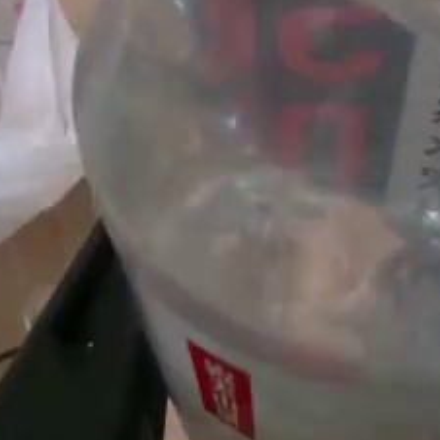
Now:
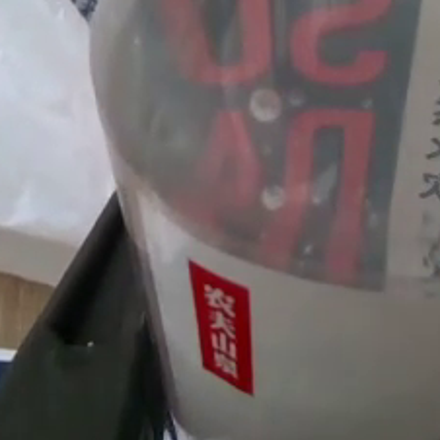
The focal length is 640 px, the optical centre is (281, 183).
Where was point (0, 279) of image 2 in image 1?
out of view
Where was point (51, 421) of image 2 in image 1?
on the gripper
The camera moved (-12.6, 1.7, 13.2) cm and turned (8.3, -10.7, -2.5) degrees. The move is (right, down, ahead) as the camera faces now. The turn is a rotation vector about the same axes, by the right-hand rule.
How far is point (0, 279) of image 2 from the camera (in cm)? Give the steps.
In image 1: out of view, so can't triangulate
Estimated depth ≈ 22.2 cm
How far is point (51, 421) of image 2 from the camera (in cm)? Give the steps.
In image 1: it moves with the camera, so can't triangulate
Estimated depth ≈ 7.0 cm
